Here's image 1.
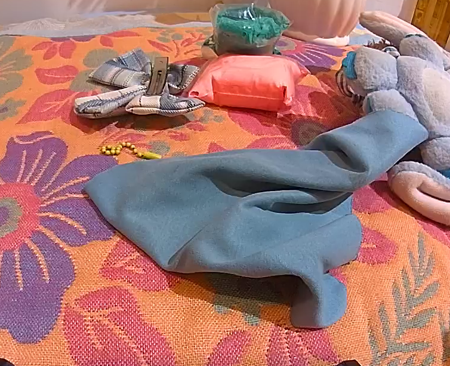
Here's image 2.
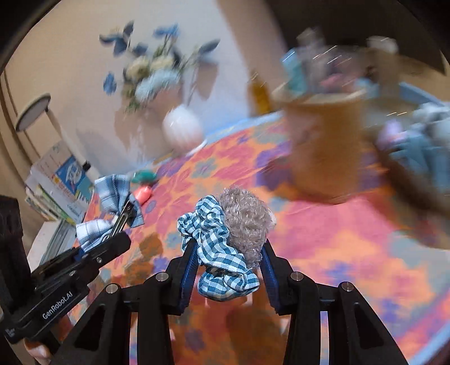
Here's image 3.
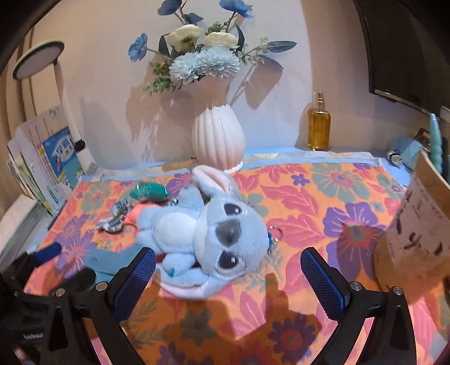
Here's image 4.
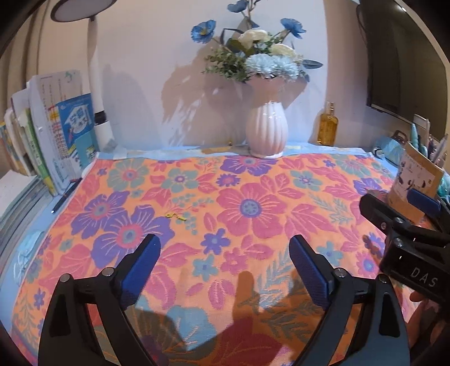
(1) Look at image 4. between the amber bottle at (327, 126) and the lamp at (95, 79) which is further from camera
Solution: the amber bottle
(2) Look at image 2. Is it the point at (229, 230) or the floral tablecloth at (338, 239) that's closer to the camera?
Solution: the point at (229, 230)
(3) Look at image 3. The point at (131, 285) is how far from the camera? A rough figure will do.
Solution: 3 inches
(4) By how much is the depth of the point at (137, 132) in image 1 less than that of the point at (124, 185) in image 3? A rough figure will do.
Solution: 6 inches
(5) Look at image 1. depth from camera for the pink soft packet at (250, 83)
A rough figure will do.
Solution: 8 inches
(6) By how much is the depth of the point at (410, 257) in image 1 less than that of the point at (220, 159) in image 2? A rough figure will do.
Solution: 7 inches
